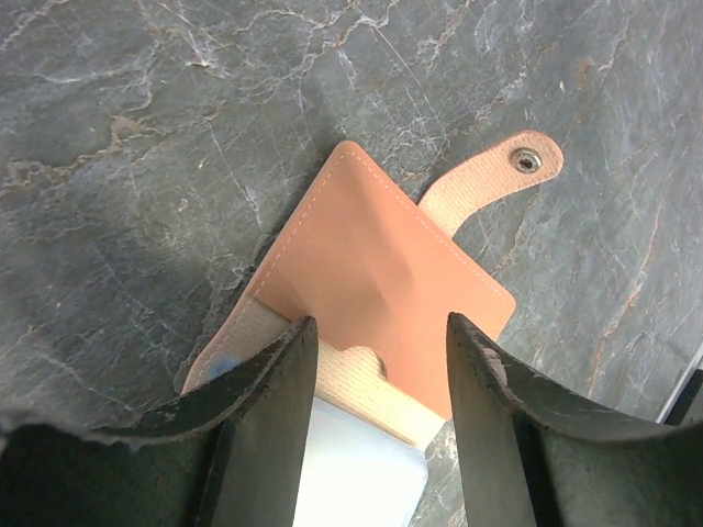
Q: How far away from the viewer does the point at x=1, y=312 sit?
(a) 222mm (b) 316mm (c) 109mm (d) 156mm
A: c
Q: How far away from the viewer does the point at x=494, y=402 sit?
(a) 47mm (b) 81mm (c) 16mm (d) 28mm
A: b
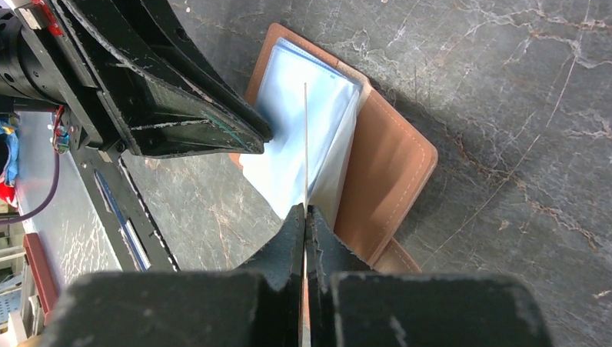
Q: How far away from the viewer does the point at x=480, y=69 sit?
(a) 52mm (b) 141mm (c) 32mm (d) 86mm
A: b
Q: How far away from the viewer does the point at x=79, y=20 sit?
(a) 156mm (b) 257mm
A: a
